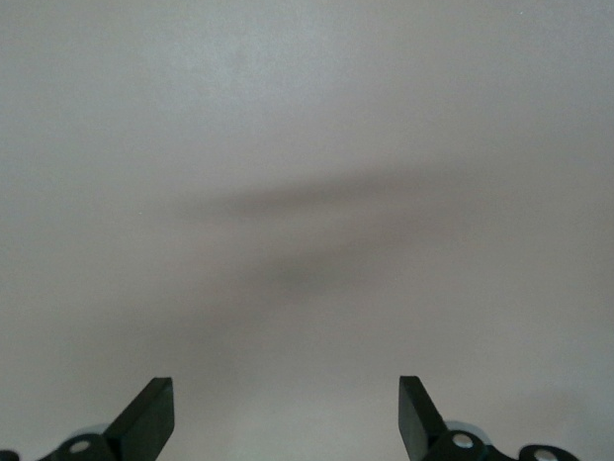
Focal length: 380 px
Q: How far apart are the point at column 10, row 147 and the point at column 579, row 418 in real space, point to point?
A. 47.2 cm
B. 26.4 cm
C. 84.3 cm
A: C
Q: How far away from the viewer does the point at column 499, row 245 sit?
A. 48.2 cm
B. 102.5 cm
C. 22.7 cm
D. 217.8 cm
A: A
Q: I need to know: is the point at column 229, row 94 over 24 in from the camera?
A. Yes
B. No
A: B
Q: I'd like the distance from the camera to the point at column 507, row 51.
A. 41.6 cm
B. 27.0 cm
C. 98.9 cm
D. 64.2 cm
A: A
